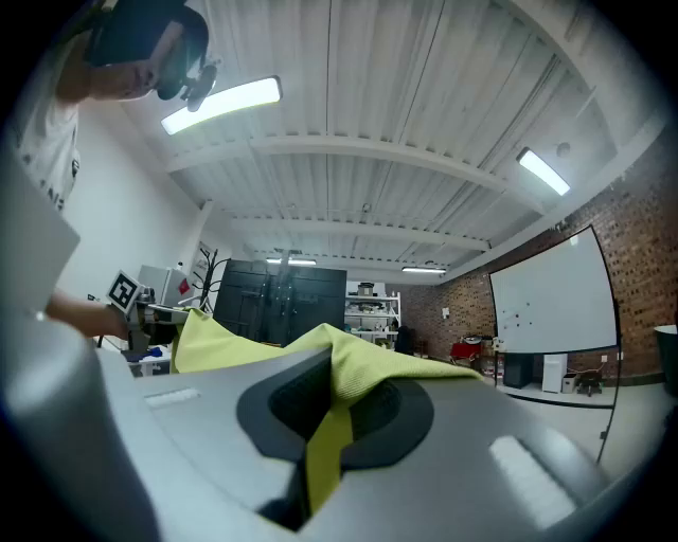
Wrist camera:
Along the viewing direction, how far away is pixel (277, 211)?
(a) 2.6 m (b) 5.2 m
(a)

What distance is pixel (475, 300) from the camera at?
(a) 1.4 m (b) 3.1 m (c) 2.1 m
(b)

Out of pixel (297, 196) and pixel (302, 150), which one is the farther away?
(a) pixel (302, 150) (b) pixel (297, 196)
(b)

Can you tell me which is farther away, pixel (284, 293) or pixel (436, 205)?
(a) pixel (284, 293) (b) pixel (436, 205)
(b)

distance from camera to pixel (291, 318)?
(a) 0.8 m (b) 1.3 m
(b)

Tell me the distance between pixel (284, 293) and pixel (291, 318).
(a) 0.2 m (b) 0.1 m
(a)

Determine the distance from pixel (475, 300) to pixel (297, 196).
(a) 4.3 m (b) 1.0 m (c) 9.0 m (d) 2.1 m
(a)

